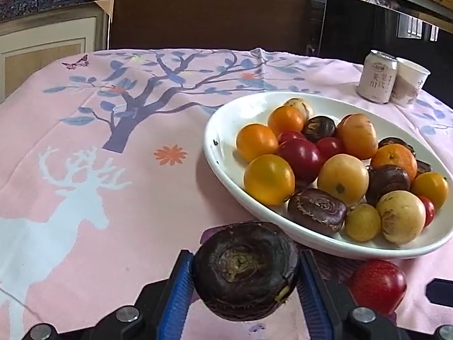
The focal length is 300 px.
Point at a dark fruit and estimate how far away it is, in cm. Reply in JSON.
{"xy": [244, 269], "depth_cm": 10.7}
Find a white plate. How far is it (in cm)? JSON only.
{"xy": [252, 107], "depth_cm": 33.1}
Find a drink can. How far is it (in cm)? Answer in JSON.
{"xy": [378, 73], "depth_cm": 46.8}
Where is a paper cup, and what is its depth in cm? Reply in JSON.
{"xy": [411, 75], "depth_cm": 46.3}
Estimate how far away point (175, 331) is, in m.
0.084
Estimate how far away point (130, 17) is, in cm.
99.9
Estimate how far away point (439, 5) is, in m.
1.078
